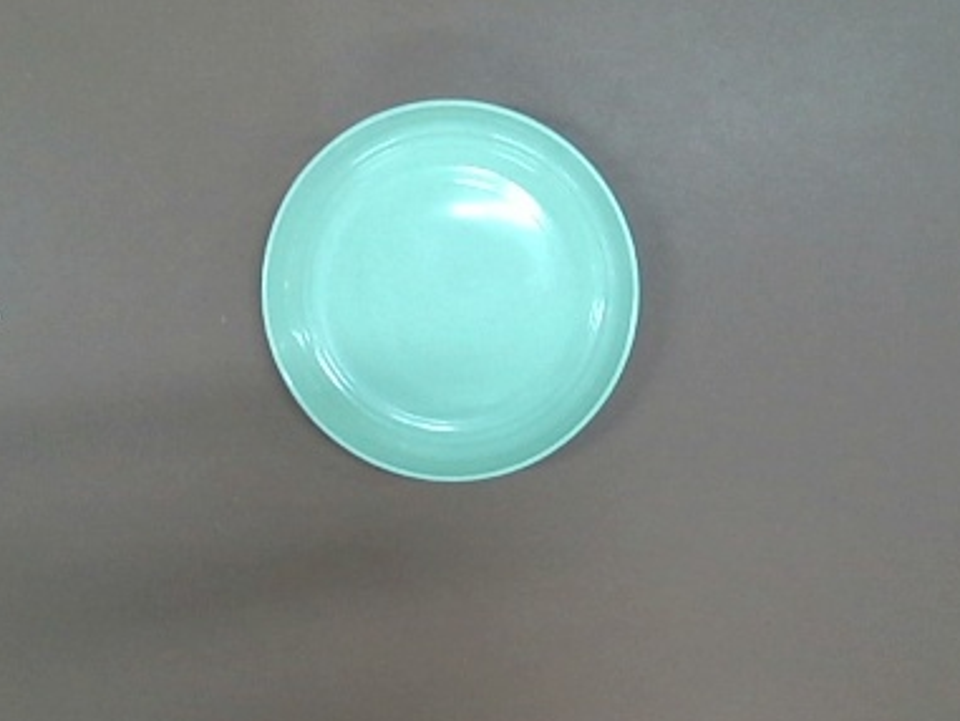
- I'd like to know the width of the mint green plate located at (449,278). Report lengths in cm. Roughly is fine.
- About 20 centimeters, judging by the image.
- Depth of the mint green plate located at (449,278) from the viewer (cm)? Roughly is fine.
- About 53 centimeters from the camera.
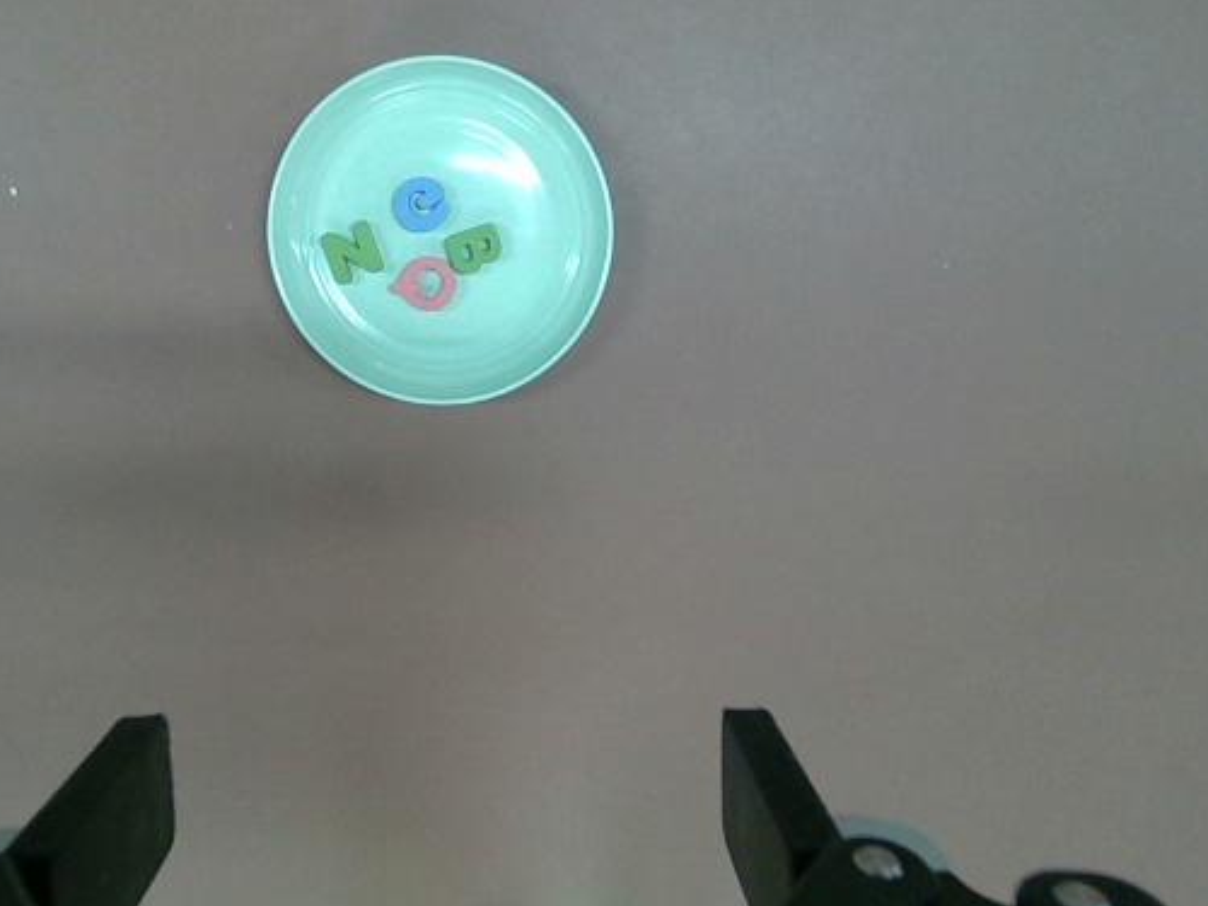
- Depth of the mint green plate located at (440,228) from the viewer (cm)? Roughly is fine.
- About 55 centimeters from the camera.
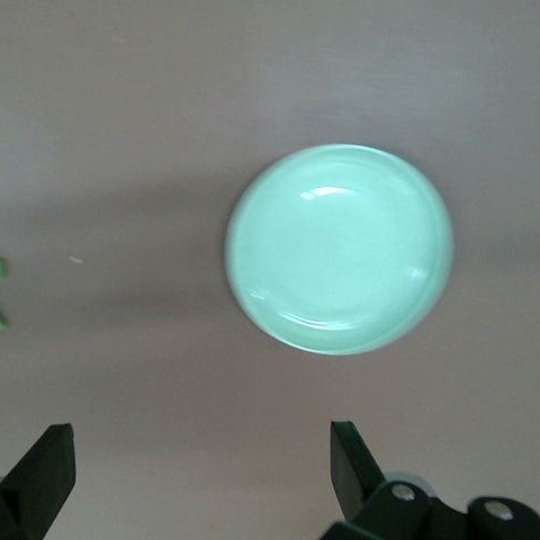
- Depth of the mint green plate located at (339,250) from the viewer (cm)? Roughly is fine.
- About 42 centimeters from the camera.
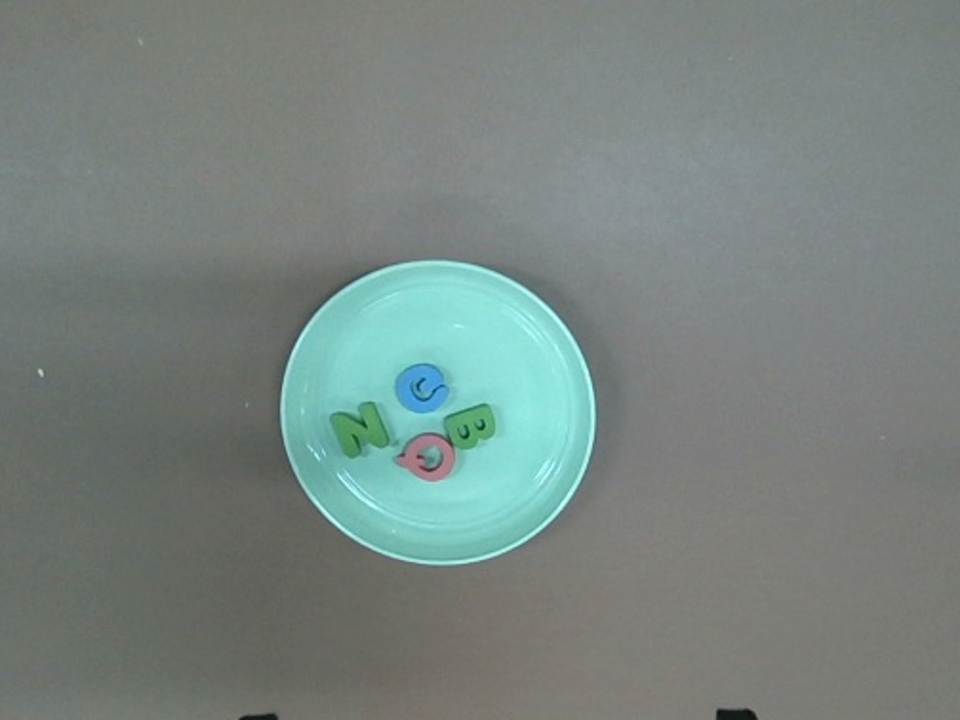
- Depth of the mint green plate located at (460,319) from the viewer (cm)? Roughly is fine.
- About 47 centimeters from the camera.
